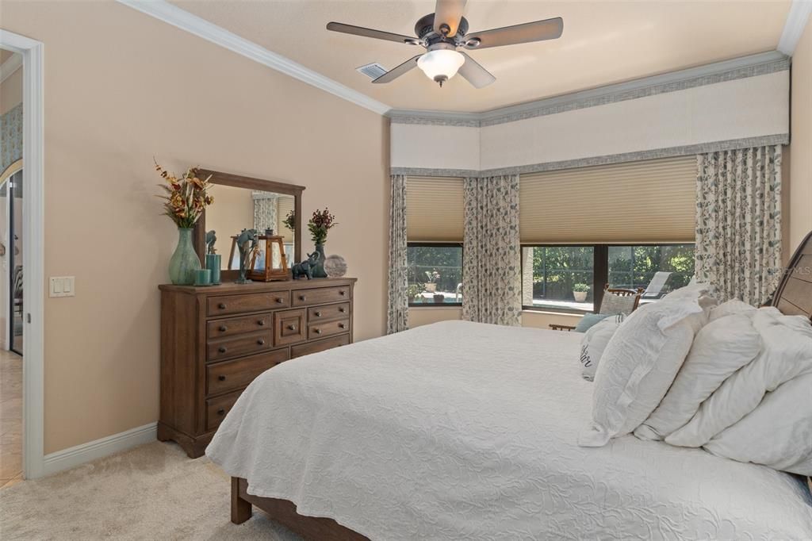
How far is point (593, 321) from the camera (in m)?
3.291
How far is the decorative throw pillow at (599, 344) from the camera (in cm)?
186.4
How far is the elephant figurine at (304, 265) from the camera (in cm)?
373.4
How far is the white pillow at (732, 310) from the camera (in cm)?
181.8
